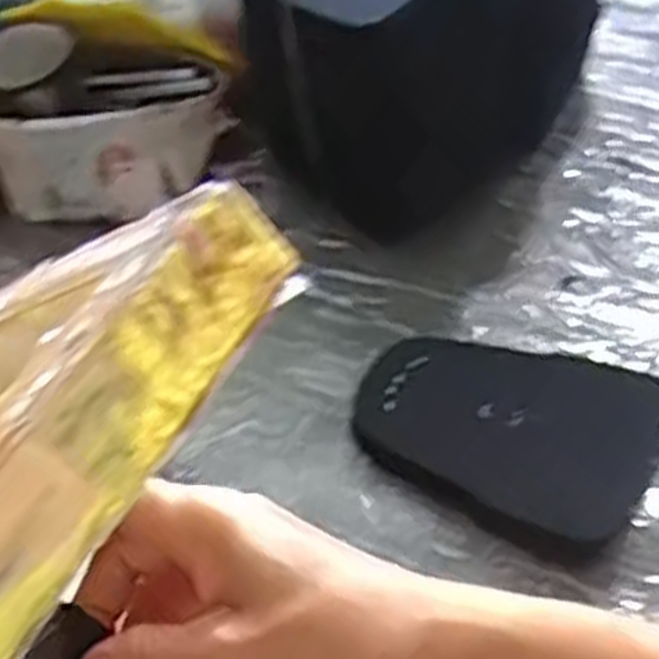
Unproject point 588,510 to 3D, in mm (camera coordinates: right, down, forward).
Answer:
(121, 85, 508)

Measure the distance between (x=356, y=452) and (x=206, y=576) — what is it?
0.743 feet

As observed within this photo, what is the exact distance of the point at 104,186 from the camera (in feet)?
2.185

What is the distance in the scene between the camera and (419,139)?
2.122ft

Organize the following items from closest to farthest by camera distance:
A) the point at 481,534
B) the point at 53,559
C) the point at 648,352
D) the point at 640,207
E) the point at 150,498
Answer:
the point at 53,559, the point at 150,498, the point at 481,534, the point at 648,352, the point at 640,207

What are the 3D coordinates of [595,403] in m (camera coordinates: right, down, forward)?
(0.131, 0.037, 0.538)

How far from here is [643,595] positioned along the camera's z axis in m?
0.486

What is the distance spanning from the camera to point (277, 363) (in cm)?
59.3

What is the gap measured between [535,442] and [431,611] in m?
0.214

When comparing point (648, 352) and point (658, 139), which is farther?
point (658, 139)

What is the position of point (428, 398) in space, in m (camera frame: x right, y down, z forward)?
(0.049, 0.034, 0.539)

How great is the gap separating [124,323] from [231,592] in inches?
4.42

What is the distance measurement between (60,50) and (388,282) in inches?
9.56

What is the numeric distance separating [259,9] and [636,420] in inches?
11.84

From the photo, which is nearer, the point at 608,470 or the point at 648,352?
the point at 608,470

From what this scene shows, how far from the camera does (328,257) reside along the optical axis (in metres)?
0.652

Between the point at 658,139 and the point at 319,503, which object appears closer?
the point at 319,503

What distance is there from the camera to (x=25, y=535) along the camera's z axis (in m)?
0.228

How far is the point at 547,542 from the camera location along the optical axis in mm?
499

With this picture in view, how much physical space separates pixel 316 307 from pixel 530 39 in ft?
0.683

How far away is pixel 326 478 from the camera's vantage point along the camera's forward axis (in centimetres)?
54.8

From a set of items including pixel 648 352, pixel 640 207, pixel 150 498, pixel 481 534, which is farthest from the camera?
pixel 640 207

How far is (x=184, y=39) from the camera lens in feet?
2.223
